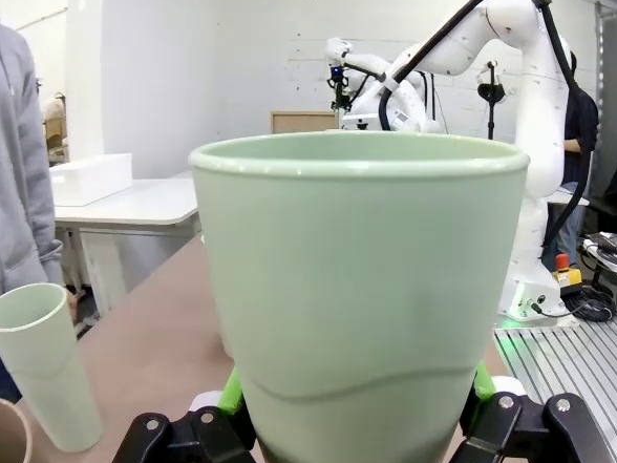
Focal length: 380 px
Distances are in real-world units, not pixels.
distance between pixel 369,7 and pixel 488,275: 3585 millimetres
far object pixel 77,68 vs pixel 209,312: pixel 77,68
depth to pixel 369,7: 2987 millimetres
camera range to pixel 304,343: 66 millimetres
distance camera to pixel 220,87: 3231 millimetres
